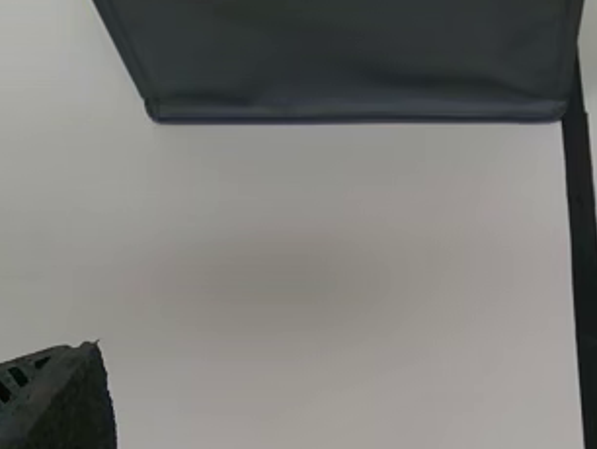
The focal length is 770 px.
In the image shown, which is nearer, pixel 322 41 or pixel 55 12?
pixel 322 41

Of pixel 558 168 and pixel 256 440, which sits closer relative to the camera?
pixel 256 440

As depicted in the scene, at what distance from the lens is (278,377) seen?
0.46 metres

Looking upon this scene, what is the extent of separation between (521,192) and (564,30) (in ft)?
0.35

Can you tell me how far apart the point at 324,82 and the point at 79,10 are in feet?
0.72

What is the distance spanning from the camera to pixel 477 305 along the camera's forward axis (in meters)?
0.47

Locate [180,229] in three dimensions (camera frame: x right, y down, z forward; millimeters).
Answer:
(-75, 4, 522)

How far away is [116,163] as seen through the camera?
1.826 feet

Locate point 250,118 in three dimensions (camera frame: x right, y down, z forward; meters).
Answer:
(-0.031, -0.073, 0.558)

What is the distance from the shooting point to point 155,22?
493mm

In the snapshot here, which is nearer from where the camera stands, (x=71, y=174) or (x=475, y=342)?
(x=475, y=342)

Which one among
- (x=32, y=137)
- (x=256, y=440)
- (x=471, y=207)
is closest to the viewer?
(x=256, y=440)

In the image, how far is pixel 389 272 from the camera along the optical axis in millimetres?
486

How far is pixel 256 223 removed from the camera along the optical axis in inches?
20.37

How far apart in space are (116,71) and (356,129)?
0.18 m

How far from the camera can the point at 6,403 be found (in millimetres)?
101

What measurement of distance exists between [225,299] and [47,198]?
5.79 inches

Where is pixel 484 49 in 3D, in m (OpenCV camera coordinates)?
(0.118, -0.110, 0.486)

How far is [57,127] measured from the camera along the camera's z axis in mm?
579

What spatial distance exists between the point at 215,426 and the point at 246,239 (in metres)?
0.12

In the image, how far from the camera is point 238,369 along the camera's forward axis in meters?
0.47

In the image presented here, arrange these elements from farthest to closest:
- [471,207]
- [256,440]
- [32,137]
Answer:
[32,137] > [471,207] > [256,440]

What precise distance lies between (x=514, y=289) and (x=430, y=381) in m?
0.08
